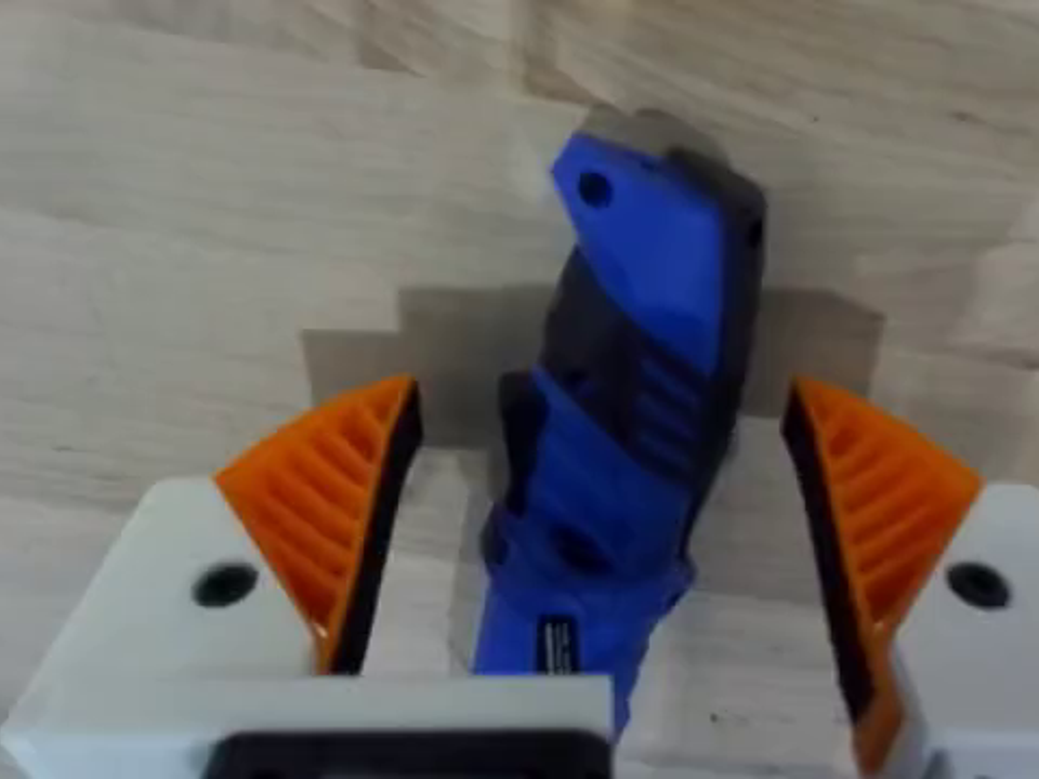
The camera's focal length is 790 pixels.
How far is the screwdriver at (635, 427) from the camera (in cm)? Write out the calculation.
Physical size: about 5.6 cm
Opposite edges: (499, 395), (728, 450)
Apparent size = sqrt((728 - 499)^2 + (450 - 395)^2) = 236 px
Depth = focal length * physical size / apparent size = 790 * 5.6 / 236 = 18.7 cm
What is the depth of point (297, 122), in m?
0.183
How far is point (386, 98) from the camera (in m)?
0.181
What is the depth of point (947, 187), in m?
0.187
